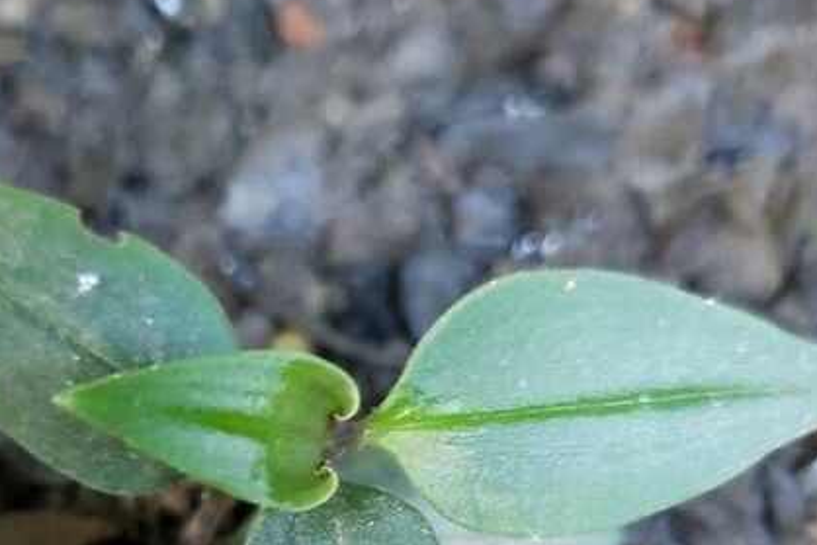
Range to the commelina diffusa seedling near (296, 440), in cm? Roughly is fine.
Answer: 15 cm
